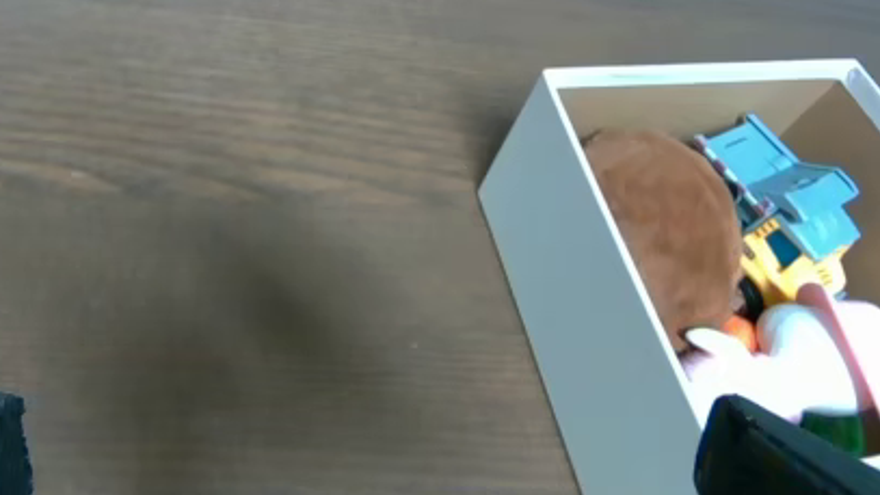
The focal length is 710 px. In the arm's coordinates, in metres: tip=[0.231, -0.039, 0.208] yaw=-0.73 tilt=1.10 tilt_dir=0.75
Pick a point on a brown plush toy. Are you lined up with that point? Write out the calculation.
Brown plush toy: pixel (662, 186)
Going straight down, the gripper lands: below the picture
Offset right in the picture ≈ 0.167 m
Offset up in the picture ≈ 0.159 m
Picture right, in the arm's axes = (cos(yaw), sin(yaw)) = (cos(-0.73), sin(-0.73)) = (0.745, -0.667)
Picture up, in the arm's axes = (-sin(yaw), cos(yaw)) = (0.667, 0.745)
Move = offset right × picture right + offset up × picture up = 0.167 × (0.745, -0.667) + 0.159 × (0.667, 0.745) = (0.230, 0.007) m
New position = tip + move = (0.231, -0.039) + (0.230, 0.007) = (0.461, -0.032) m
Distance to move = √(0.230² + 0.007²) = 0.230 m
Lined up (within 0.02 m)? 0.230 ≥ 0.02, so no
